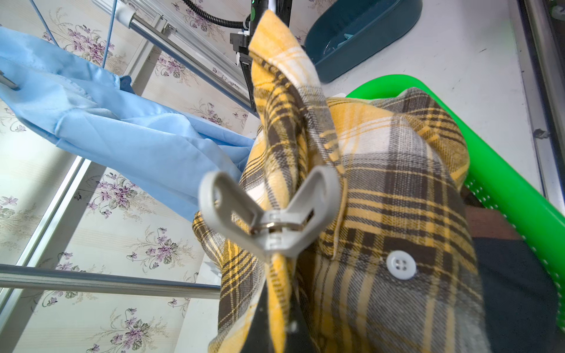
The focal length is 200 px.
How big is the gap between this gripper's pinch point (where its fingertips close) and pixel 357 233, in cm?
5.3

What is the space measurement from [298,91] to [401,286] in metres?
0.10

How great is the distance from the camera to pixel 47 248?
0.47 meters

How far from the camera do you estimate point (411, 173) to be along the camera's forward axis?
119 mm

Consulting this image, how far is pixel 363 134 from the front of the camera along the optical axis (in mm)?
149

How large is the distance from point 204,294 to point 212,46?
773mm

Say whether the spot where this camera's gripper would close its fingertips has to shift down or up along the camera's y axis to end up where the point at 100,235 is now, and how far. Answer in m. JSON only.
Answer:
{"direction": "down", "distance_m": 0.106}

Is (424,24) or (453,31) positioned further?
(424,24)

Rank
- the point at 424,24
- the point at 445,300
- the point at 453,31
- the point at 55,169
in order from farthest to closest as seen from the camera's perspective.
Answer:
the point at 55,169, the point at 424,24, the point at 453,31, the point at 445,300

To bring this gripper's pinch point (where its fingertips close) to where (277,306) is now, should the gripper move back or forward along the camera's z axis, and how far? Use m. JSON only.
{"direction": "back", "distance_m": 0.026}

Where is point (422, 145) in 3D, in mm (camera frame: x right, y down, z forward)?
(92, -17, 128)

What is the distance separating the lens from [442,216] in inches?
4.21

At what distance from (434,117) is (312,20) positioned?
1.960ft

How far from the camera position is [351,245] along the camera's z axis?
115mm

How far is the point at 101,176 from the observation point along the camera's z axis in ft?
1.81

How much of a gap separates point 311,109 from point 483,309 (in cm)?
12.1

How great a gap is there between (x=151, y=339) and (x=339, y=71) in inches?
33.04

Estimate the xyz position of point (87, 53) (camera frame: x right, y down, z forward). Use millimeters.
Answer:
(-544, -321, 559)

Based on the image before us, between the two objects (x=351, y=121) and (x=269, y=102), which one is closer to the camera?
(x=269, y=102)

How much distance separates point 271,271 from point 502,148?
283 millimetres

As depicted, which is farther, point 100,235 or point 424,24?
point 100,235

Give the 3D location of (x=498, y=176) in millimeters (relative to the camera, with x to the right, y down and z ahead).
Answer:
(150, 2, 135)

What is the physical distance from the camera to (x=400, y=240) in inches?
4.21

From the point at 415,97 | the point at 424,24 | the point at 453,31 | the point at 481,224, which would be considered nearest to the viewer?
the point at 481,224

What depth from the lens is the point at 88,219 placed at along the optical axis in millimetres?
526

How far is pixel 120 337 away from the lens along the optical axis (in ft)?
1.74

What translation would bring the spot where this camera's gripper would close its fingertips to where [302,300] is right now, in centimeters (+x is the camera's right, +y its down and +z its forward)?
(1.3, 1.9, 2.2)
